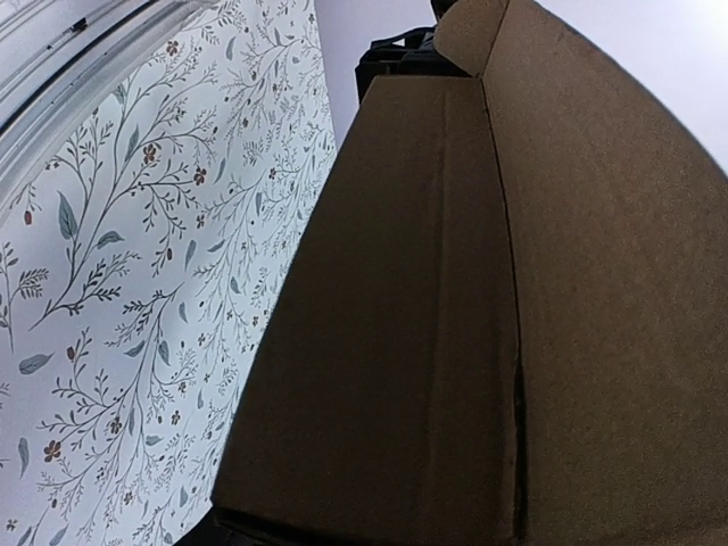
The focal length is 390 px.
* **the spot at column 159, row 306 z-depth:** 32.2 centimetres
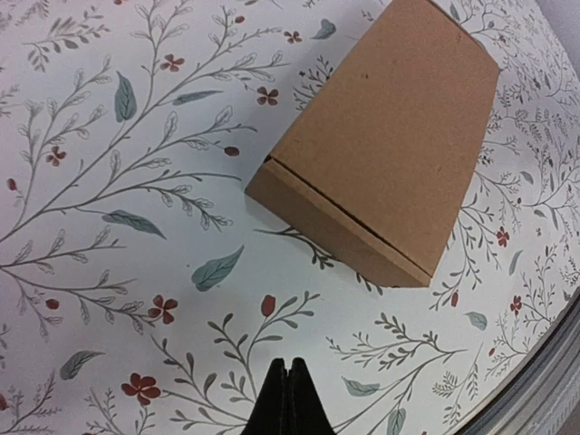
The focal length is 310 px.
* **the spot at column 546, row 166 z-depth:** 25.8 centimetres
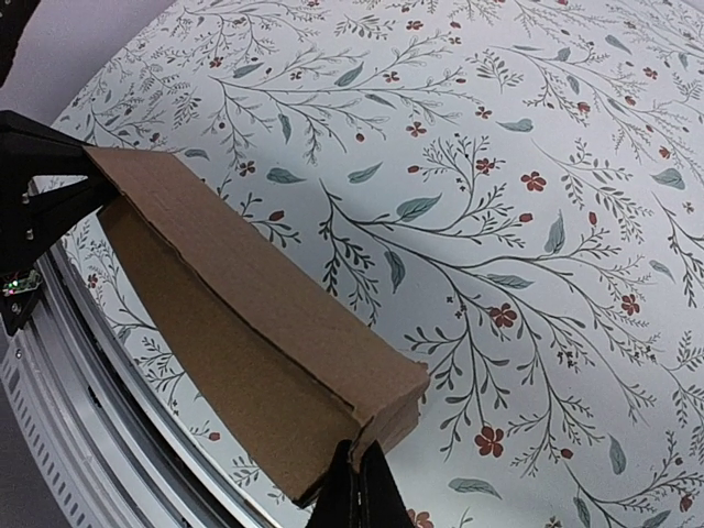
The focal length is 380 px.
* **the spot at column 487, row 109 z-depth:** 25.8 centimetres
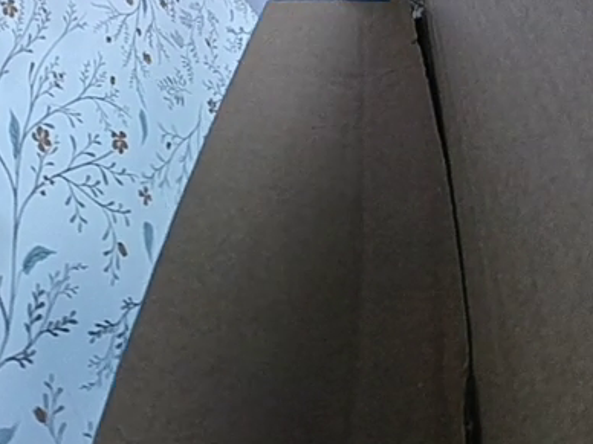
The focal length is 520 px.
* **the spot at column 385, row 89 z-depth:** 11.6 centimetres
